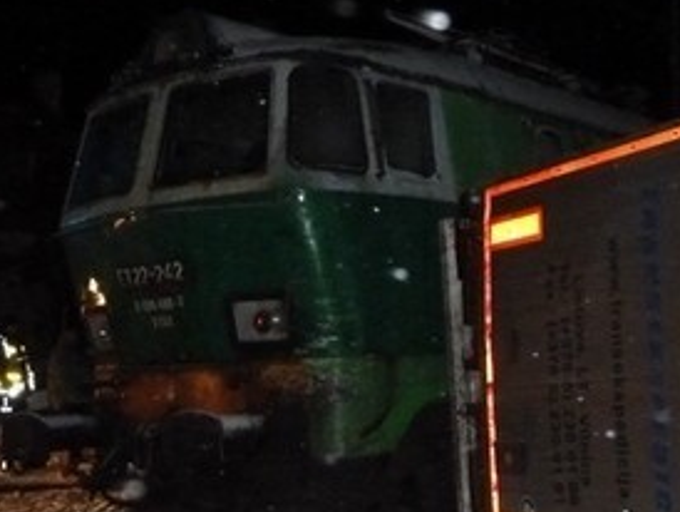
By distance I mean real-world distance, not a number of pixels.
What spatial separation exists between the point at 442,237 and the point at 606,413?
1527 millimetres

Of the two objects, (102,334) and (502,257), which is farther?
(102,334)

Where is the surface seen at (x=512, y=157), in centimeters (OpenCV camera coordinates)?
(130, -74, 839)

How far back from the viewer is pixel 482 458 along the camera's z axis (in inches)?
218

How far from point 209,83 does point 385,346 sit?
2.05 metres

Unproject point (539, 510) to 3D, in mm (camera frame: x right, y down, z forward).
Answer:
(939, 1202, 5145)

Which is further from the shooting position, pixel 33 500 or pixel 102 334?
pixel 33 500

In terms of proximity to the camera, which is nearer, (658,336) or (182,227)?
(658,336)

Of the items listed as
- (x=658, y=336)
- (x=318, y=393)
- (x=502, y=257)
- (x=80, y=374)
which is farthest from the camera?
(x=80, y=374)

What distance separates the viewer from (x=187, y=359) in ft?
24.4

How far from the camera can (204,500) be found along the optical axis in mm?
7529

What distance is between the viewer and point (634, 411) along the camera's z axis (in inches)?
183

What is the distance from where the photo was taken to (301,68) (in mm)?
7267

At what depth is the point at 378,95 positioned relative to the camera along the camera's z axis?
24.5ft

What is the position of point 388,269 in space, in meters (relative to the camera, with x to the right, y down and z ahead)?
(0.32, 0.09, 7.32)

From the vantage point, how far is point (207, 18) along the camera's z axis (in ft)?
25.0

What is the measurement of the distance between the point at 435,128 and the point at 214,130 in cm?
149

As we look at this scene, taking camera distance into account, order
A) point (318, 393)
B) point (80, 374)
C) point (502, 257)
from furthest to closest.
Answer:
point (80, 374) > point (318, 393) > point (502, 257)

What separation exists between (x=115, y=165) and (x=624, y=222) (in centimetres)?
431

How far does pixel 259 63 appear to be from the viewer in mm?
7322

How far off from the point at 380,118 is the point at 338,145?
15.4 inches

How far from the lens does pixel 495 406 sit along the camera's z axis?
18.0 ft

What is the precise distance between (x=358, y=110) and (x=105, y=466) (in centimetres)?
287
